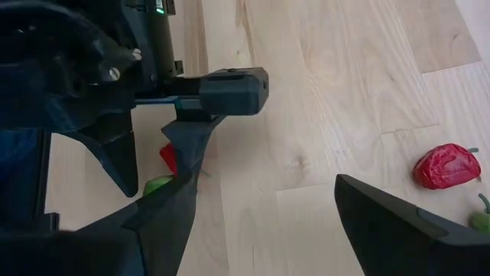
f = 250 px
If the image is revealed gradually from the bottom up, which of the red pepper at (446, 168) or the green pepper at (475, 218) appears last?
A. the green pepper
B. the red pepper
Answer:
B
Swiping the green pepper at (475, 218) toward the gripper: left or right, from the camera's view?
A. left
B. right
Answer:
A
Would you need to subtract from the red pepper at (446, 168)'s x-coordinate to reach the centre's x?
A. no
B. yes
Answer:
B
